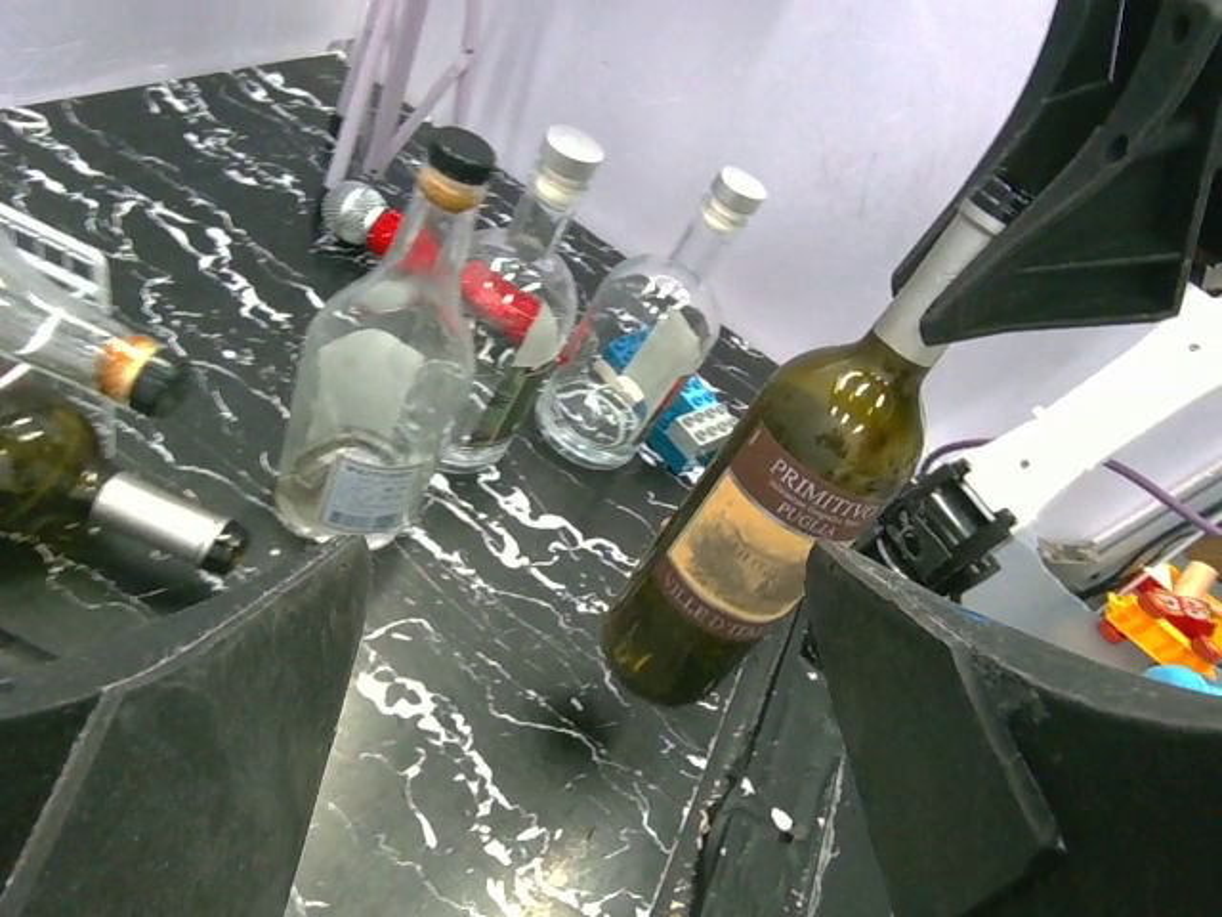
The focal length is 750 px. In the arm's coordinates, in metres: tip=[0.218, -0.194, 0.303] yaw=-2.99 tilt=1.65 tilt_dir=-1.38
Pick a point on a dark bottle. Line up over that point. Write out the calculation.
Dark bottle: at (829, 440)
Going straight down, the gripper lands at: (320, 913)
Offset right in the picture: about 0.122 m
Offset up in the picture: about 0.126 m
Picture right, in the arm's axes = (cos(yaw), sin(yaw)) = (cos(-2.99), sin(-2.99)) = (-0.989, -0.151)
Picture up, in the arm's axes = (-sin(yaw), cos(yaw)) = (0.151, -0.989)
Move = offset right * picture right + offset up * picture up = 0.122 * (-0.989, -0.151) + 0.126 * (0.151, -0.989) = (-0.102, -0.143) m
Goal = tip + move = (0.218, -0.194) + (-0.102, -0.143) = (0.116, -0.337) m
Distance to move = sqrt((-0.102)^2 + (-0.143)^2) = 0.176 m
Lined up to begin with (within 0.02 m)? 0.176 >= 0.02, so no
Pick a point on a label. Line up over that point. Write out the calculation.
Label: at (732, 572)
Going straight down, the gripper lands at: (320, 913)
Offset right in the picture: about 0.123 m
Offset up in the picture: about 0.113 m
Picture right, in the arm's axes = (cos(yaw), sin(yaw)) = (cos(-2.99), sin(-2.99)) = (-0.989, -0.151)
Picture up, in the arm's axes = (-sin(yaw), cos(yaw)) = (0.151, -0.989)
Move = offset right * picture right + offset up * picture up = 0.123 * (-0.989, -0.151) + 0.113 * (0.151, -0.989) = (-0.105, -0.130) m
Goal = tip + move = (0.218, -0.194) + (-0.105, -0.130) = (0.113, -0.324) m
Distance to move = sqrt((-0.105)^2 + (-0.130)^2) = 0.167 m
Lined up to begin with (within 0.02 m)? 0.167 >= 0.02, so no
